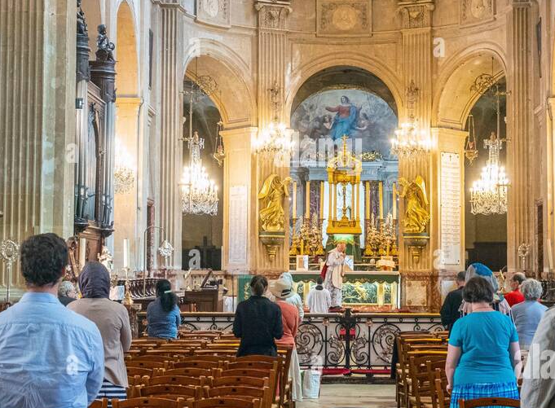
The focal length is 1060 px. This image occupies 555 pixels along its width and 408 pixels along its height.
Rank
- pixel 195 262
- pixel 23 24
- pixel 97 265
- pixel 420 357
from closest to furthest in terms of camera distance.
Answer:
pixel 97 265
pixel 420 357
pixel 23 24
pixel 195 262

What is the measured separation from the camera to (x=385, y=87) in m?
34.9

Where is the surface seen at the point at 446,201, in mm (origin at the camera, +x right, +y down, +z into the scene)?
(5055, -73, 31581)

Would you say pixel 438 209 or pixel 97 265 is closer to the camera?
pixel 97 265

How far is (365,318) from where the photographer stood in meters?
18.0

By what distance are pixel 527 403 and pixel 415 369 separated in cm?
735

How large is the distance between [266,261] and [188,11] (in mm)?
7642

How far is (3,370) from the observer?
177 inches

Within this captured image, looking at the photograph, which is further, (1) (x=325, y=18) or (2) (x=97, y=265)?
(1) (x=325, y=18)

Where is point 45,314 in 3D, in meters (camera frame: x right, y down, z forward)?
(-0.99, 0.47, 4.55)

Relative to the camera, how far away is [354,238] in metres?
33.2

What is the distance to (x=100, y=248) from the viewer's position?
65.8 feet

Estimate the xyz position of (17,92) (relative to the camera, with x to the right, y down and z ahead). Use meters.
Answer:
(-3.95, -1.70, 16.25)

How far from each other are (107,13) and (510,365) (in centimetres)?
1552

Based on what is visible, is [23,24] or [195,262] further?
[195,262]

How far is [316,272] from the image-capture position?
28.9 metres

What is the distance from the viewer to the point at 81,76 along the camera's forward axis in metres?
17.9

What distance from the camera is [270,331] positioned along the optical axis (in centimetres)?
1097

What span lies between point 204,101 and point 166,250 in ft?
45.5

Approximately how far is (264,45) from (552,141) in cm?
1042

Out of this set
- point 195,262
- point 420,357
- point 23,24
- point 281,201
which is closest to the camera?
point 420,357

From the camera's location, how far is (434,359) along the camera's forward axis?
11120 mm

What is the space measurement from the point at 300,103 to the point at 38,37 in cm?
2048
